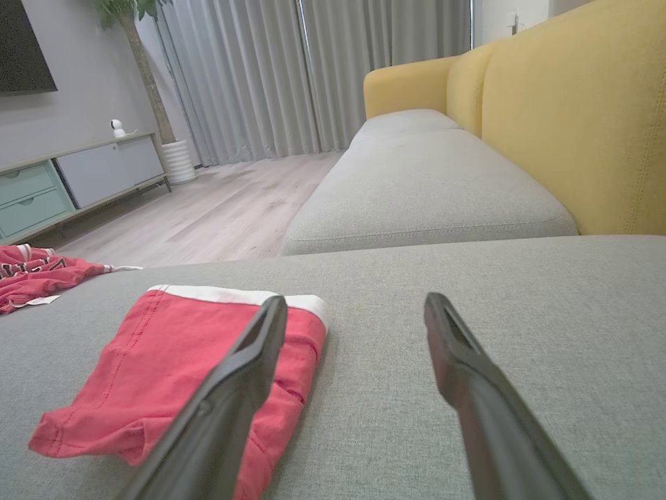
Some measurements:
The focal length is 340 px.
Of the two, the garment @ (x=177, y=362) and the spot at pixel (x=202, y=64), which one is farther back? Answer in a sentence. The spot at pixel (x=202, y=64) is deeper.
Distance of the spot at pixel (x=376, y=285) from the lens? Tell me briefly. Roughly 0.359 meters.
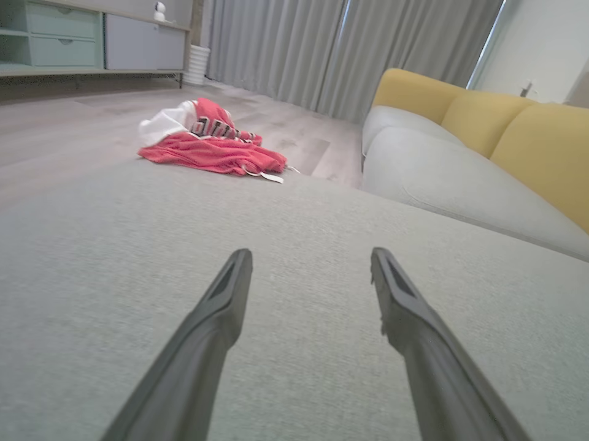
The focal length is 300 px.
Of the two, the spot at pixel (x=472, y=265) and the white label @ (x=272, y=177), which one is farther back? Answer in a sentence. The white label @ (x=272, y=177) is deeper.
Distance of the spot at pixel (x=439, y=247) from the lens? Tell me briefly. Roughly 0.355 meters.
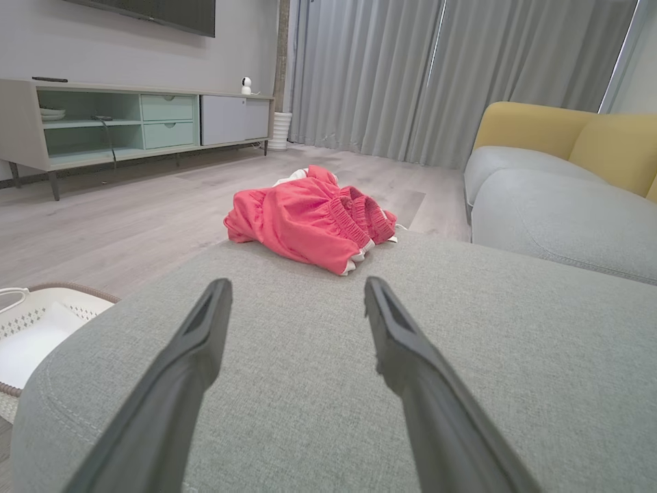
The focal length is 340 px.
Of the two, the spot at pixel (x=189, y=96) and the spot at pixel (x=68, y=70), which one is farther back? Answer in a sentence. The spot at pixel (x=189, y=96) is deeper.
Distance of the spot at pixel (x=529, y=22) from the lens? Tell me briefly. Roughly 3.103 meters.
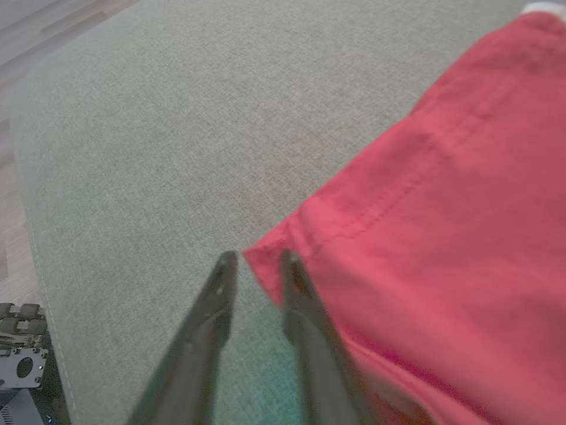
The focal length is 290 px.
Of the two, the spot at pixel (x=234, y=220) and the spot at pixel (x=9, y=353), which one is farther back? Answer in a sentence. The spot at pixel (x=9, y=353) is deeper.
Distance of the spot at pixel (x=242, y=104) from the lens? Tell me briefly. Roughly 0.205 meters.
